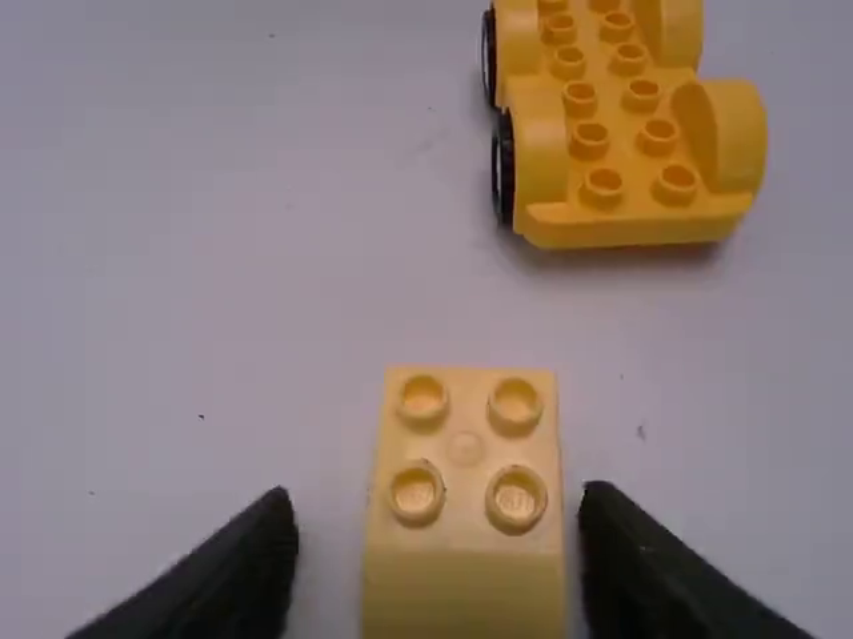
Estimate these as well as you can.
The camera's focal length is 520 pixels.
> From fingertips to the yellow four-stud block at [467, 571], what's the distance in millimetres? Number only.
17
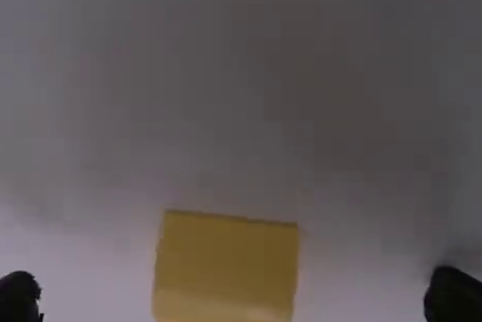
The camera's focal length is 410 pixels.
> From fingertips to the pale yellow Lego block, what's the distance in millimetres? Number only.
7
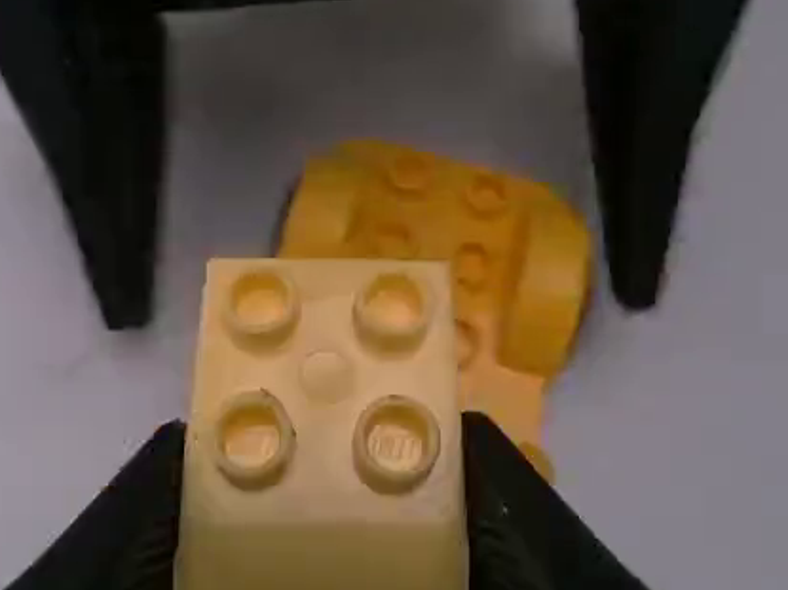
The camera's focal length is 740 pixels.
> From fingertips to the pale yellow block at [323, 562], what's the distance in millimetres? Number only.
17
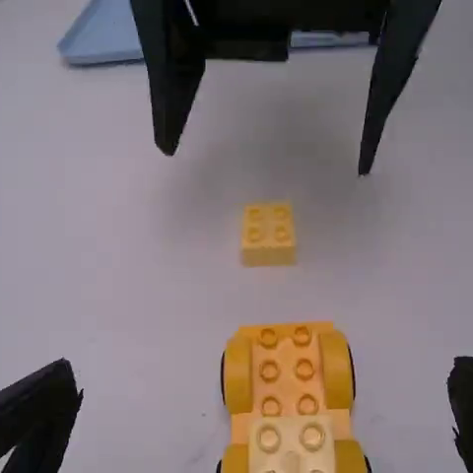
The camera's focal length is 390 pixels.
> From fingertips to the paler block at [291, 446], what's the distance in millimetres? Number only.
64
